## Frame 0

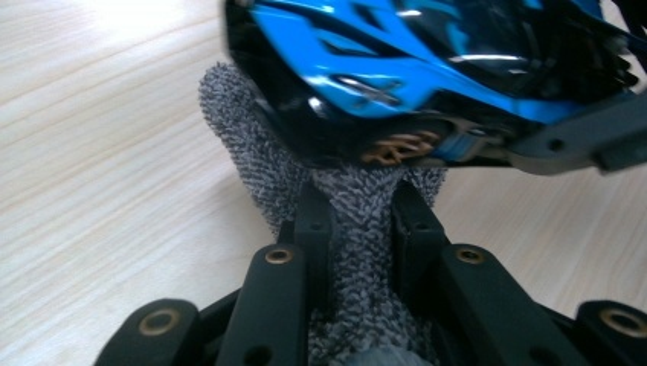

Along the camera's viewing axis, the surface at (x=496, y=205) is 8.0 inches out.
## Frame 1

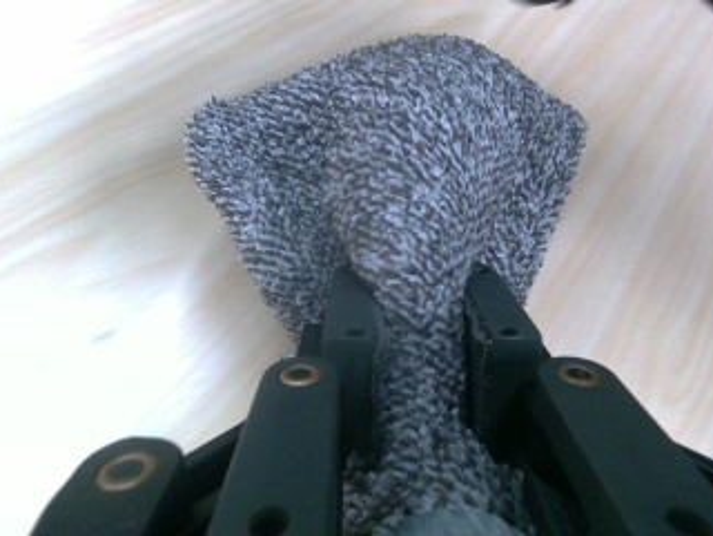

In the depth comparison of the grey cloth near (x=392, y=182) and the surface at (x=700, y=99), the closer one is the grey cloth near (x=392, y=182).
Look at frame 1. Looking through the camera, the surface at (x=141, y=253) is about 5.8 inches away.
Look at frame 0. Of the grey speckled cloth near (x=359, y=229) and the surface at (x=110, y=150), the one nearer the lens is the grey speckled cloth near (x=359, y=229).
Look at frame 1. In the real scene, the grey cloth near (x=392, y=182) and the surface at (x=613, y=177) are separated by 7.3 inches, point to point.
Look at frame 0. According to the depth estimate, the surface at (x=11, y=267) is 5.2 inches from the camera.
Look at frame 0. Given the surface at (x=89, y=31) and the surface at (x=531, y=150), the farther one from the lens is the surface at (x=89, y=31).
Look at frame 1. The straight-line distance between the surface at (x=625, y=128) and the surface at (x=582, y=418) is 9.4 inches.
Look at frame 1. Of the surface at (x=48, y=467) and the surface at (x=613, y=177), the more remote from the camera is the surface at (x=613, y=177).
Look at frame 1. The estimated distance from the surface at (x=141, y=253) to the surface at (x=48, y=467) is 2.4 inches.
